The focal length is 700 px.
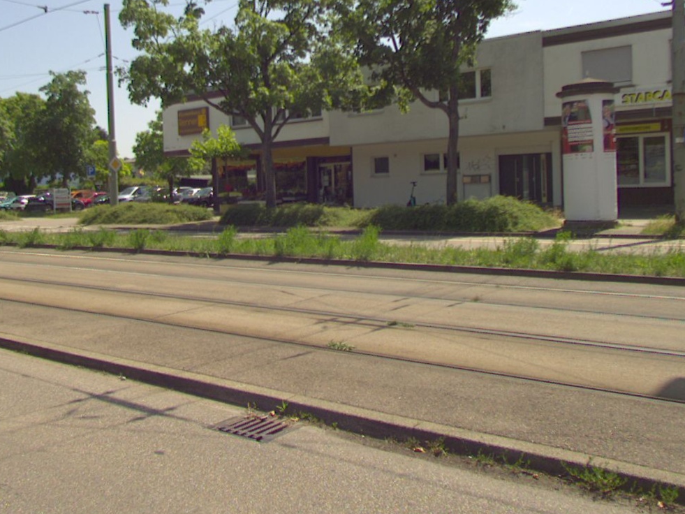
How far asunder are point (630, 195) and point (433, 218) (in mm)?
10272

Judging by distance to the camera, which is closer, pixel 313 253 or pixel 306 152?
pixel 313 253

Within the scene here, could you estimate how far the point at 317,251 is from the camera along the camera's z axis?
1331cm

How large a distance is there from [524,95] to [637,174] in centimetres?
752

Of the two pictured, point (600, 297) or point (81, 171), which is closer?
point (600, 297)

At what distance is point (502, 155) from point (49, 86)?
31325 millimetres

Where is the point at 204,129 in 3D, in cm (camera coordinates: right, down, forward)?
(-767, -688, 3785)

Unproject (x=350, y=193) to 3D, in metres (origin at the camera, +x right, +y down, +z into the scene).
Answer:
(0.34, -3.21, 36.70)

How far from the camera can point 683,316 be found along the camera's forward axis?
309 inches

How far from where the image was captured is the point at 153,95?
27.8 meters

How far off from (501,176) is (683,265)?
71.1ft

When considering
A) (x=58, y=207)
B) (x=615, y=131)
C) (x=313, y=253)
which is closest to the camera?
(x=313, y=253)

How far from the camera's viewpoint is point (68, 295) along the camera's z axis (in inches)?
397

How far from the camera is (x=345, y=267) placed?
12.5 m

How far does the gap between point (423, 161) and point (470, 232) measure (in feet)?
40.4

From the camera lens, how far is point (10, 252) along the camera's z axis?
58.2 feet

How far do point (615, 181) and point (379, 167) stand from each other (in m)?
15.3

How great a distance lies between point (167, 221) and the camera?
2964 cm

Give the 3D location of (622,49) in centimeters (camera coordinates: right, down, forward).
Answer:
(1006, -737, 2636)

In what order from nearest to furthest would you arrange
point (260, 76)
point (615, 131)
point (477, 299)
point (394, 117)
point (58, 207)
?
point (477, 299), point (615, 131), point (260, 76), point (394, 117), point (58, 207)

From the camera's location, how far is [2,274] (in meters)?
12.8

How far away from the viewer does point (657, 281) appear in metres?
10.0

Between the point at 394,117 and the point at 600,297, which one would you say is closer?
the point at 600,297
